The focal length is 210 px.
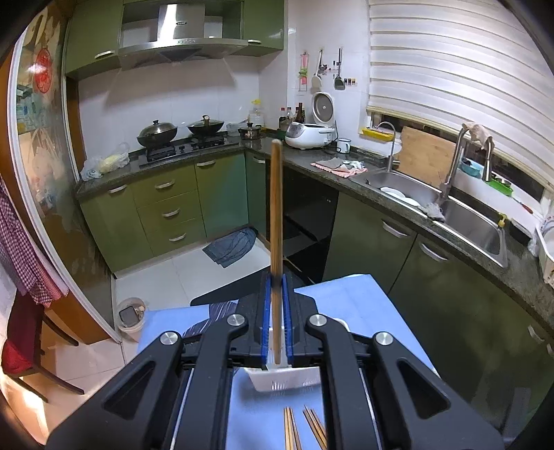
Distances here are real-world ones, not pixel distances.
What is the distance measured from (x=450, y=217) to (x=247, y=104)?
1967 millimetres

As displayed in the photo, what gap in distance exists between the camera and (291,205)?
128.4 cm

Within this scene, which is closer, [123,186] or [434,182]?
[434,182]

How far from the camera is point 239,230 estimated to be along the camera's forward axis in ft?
6.39

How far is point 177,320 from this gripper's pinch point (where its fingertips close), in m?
0.41

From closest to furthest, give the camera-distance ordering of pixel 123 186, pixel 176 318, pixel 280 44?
pixel 176 318 < pixel 123 186 < pixel 280 44

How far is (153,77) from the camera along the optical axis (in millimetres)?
1229

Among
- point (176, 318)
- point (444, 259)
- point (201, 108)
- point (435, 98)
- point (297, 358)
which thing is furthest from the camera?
point (201, 108)

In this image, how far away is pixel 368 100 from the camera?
119.3 centimetres

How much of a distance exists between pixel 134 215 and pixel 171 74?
1.22m

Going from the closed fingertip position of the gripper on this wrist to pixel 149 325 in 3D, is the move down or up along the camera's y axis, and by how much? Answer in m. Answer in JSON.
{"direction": "down", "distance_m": 0.200}

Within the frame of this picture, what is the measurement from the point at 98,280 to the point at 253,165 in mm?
1383

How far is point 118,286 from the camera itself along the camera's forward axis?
1.31 meters

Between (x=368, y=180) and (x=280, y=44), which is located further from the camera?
(x=280, y=44)

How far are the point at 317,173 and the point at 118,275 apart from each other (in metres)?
1.67

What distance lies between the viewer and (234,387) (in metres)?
0.31

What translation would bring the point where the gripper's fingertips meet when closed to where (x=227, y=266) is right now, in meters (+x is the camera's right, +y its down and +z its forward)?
(-0.366, 0.272, 1.455)

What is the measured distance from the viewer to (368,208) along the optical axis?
819 millimetres

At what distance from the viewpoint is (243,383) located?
0.32 meters

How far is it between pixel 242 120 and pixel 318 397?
217.2 cm

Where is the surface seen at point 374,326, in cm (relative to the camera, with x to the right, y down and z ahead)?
(22.7, 23.0, 41.2)

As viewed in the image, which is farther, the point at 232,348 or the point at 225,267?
the point at 225,267

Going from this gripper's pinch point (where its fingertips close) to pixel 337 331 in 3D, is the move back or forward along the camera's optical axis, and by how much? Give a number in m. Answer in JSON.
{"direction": "back", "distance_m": 0.062}

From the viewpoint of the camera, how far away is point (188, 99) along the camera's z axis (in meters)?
1.52

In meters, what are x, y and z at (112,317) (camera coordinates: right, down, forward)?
(-1.083, 0.606, 1.015)

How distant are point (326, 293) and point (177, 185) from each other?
1.25 meters

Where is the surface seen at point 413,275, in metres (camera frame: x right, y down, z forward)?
(0.553, 0.195, 0.707)
